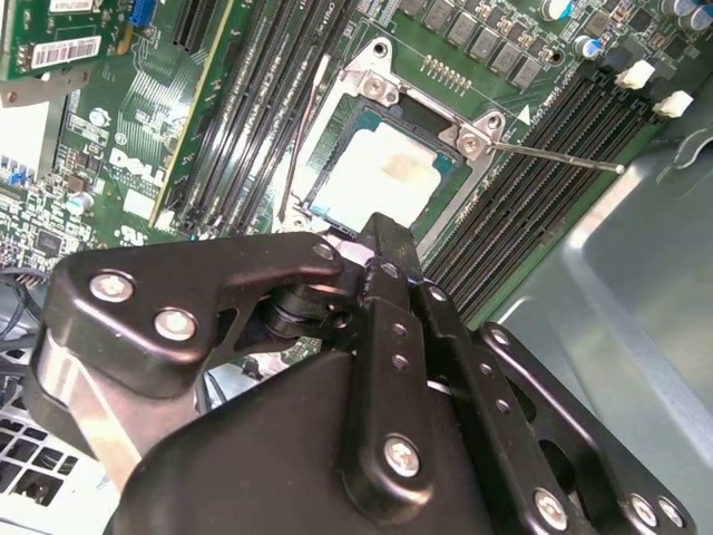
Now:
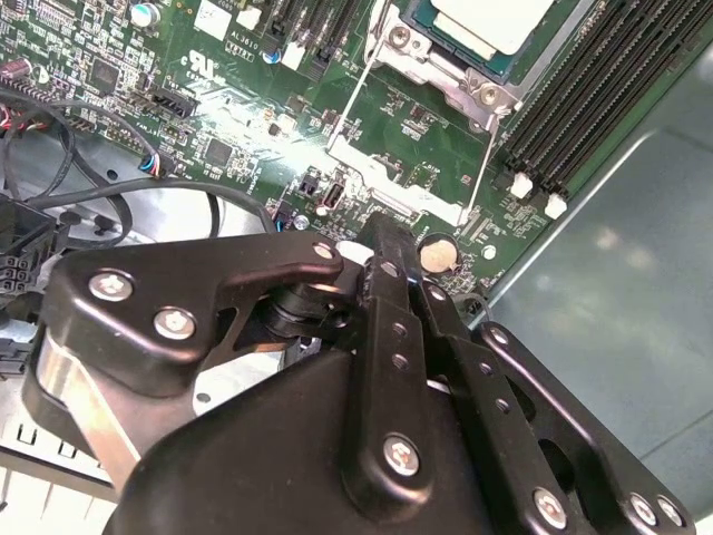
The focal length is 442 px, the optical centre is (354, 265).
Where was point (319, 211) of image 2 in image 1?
hidden
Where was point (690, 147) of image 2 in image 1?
[545, 329]
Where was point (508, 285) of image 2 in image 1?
hidden
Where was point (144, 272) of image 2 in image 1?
on the gripper
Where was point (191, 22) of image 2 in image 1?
[119, 207]
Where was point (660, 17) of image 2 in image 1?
[524, 210]
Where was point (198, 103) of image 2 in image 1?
hidden
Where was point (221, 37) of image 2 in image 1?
[147, 217]
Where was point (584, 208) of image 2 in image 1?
hidden
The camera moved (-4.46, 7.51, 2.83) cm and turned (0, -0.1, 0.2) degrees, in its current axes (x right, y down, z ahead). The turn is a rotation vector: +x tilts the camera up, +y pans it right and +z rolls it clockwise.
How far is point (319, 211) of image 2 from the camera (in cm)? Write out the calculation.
Match in image 1: hidden, so can't triangulate
Depth by eye: about 21.7 cm
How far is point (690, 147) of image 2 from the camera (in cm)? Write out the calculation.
Match in image 1: (545, 329)
Lens distortion: small
Without the rotation = (545, 329) rotated by (0, 0.1, -0.2) degrees = (546, 328)
Shift in y = 328 - 147 = 181 px
Pixels from centre = 328 - 265 = 63 px
Depth = (focal length * move down - pixels from centre * move ahead) / shift = (442 * 7.51 - 63 * 2.83) / 181 = (3319.42 - 178.29) / 181 = 3141.13 / 181 = 17.4 cm
